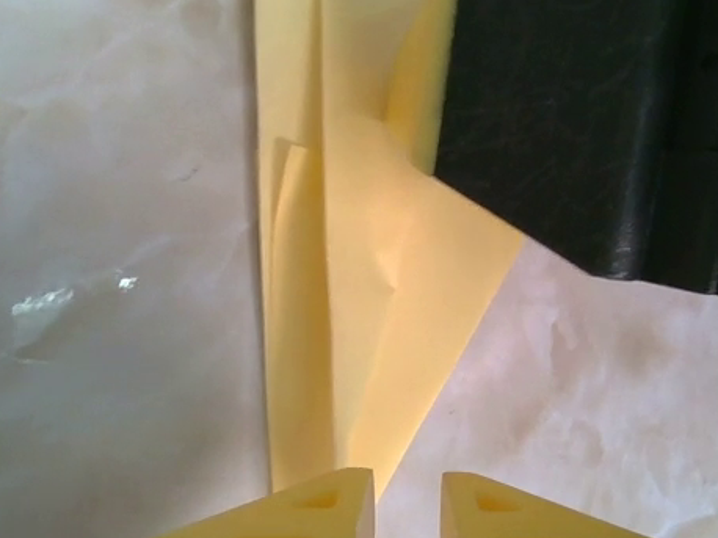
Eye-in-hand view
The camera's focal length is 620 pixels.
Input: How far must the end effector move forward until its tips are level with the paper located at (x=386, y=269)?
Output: 5.6 cm.
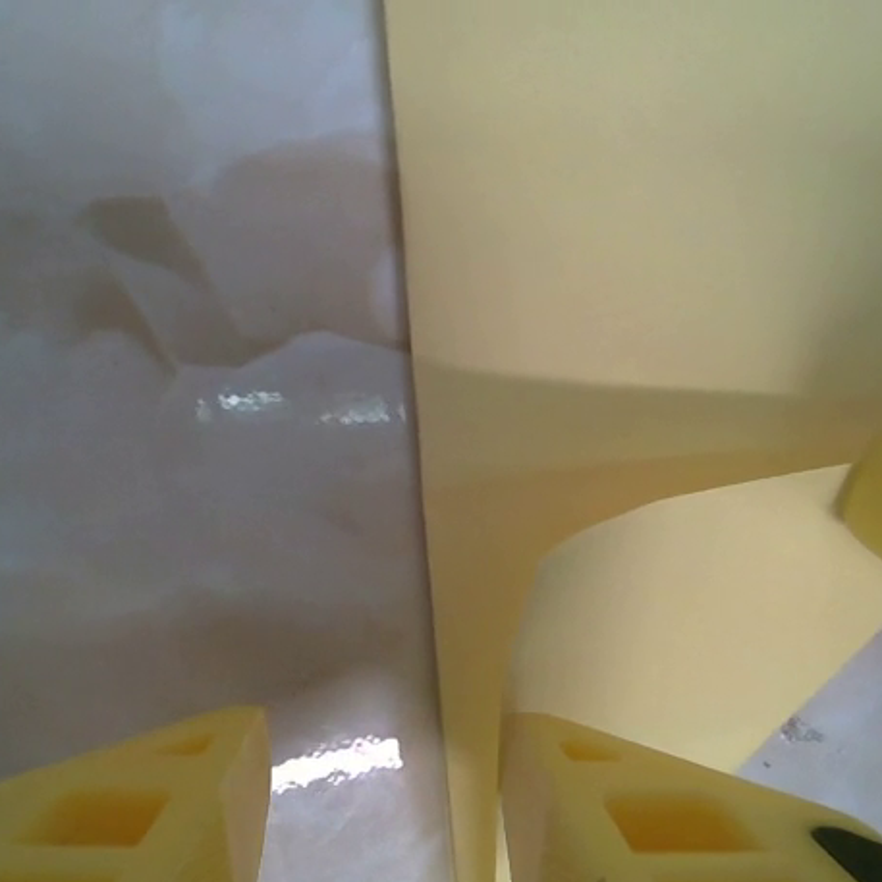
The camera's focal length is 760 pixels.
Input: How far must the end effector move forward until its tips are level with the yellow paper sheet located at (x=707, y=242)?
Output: 5.5 cm.
